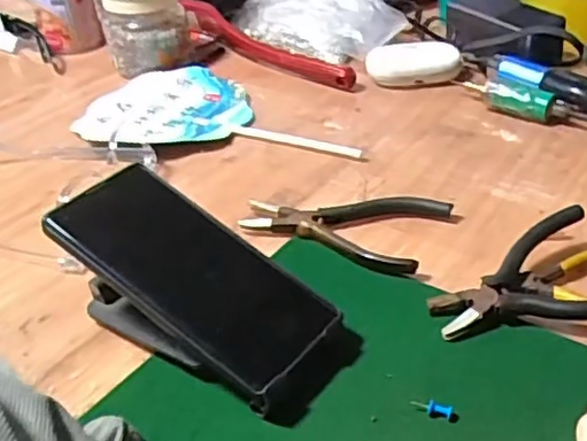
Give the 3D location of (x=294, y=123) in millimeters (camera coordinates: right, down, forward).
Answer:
(3, -86, 618)

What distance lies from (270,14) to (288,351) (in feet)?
1.636

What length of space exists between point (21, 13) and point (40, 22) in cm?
23.4

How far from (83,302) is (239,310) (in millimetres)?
122

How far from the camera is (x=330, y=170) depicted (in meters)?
0.543

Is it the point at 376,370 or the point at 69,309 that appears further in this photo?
the point at 69,309

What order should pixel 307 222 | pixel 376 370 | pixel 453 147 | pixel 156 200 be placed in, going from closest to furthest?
pixel 376 370
pixel 156 200
pixel 307 222
pixel 453 147

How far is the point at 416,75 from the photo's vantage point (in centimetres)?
64.2

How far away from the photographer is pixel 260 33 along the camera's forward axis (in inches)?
30.18

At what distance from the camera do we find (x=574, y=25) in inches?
26.95

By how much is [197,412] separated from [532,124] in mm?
392

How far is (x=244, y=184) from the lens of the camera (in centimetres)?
55.0

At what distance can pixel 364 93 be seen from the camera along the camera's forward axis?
65.8 centimetres

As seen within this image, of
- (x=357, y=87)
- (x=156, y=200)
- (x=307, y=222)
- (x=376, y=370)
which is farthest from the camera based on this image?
(x=357, y=87)

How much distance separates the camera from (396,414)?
34.3 cm

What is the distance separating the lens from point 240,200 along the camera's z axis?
1.764 ft

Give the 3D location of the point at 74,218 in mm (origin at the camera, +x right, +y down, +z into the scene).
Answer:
(-121, 0, 393)

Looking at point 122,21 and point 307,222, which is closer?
point 307,222

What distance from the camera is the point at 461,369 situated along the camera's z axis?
36.4 cm

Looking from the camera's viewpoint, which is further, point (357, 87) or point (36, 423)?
point (357, 87)

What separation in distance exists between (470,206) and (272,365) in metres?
0.213

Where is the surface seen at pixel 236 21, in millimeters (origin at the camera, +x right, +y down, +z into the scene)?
(-61, -222, 793)

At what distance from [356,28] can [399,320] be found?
0.372 meters
